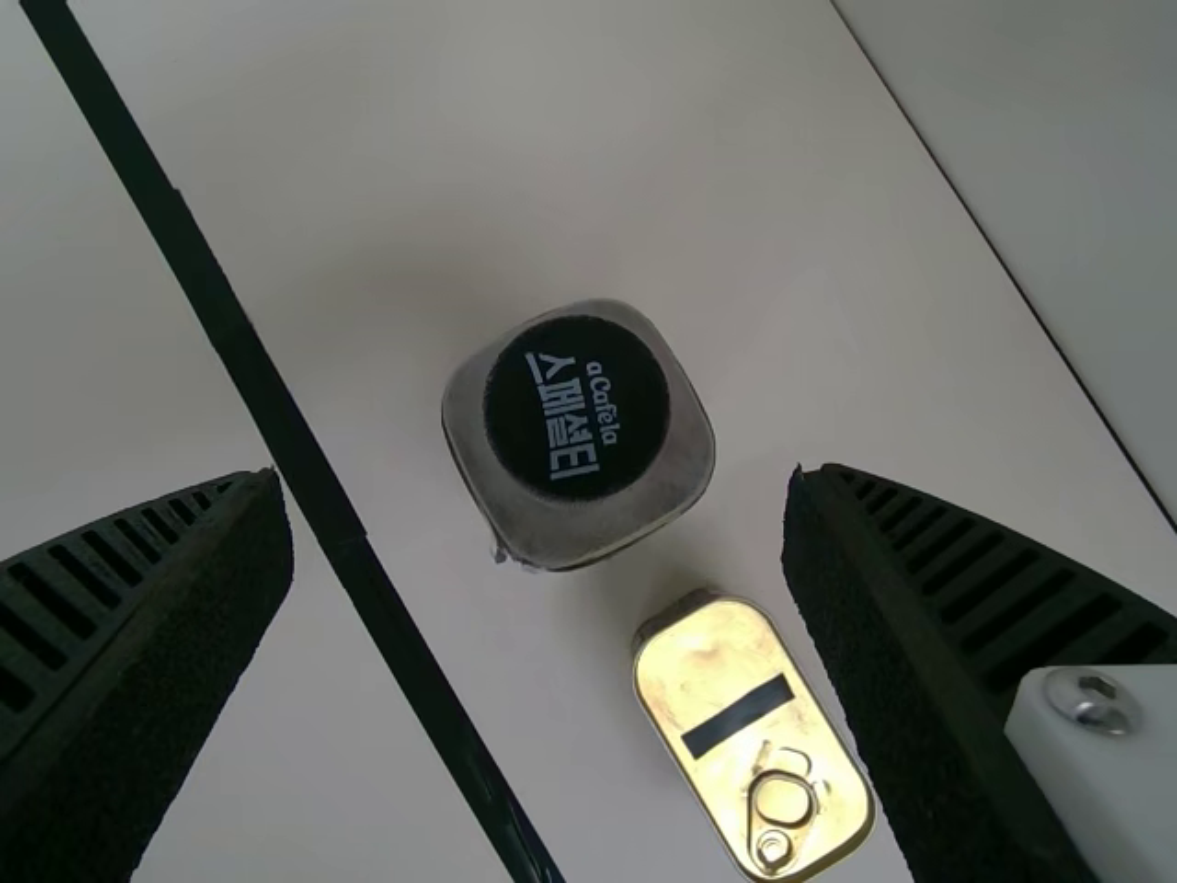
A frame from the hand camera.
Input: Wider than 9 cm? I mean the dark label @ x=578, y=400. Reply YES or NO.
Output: NO.
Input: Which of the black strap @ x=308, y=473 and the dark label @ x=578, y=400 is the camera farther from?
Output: The black strap.
